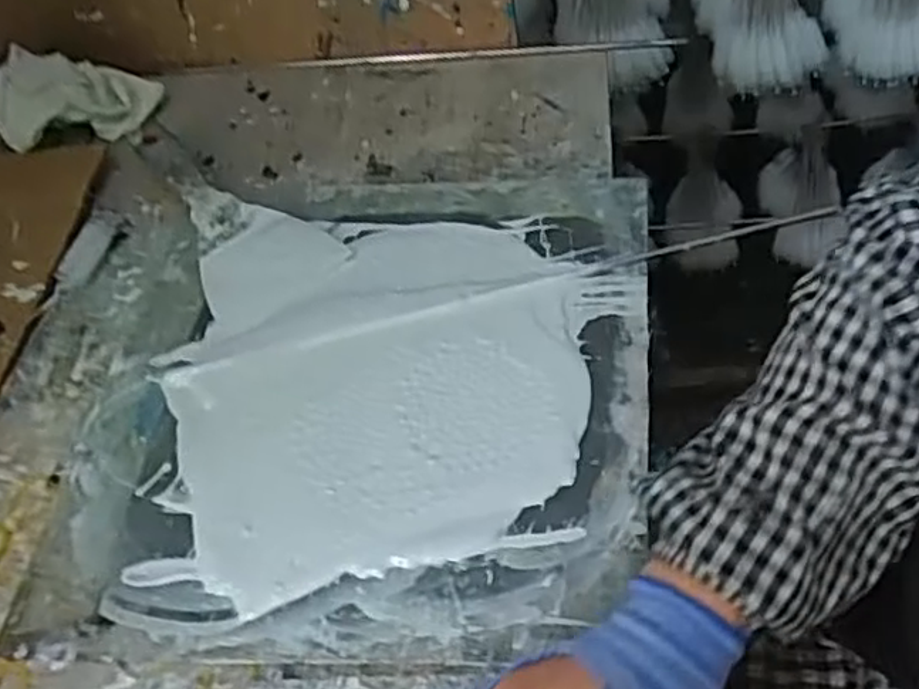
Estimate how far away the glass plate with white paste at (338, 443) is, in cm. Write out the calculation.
Endpoints: (84, 423), (644, 423)
Real size: about 34.6 cm
Apparent size = 644 - 84 = 560 px
Focal length: about 900 px
Depth = focal length * real size / apparent size = 900 * 34.6 / 560 = 55.6 cm
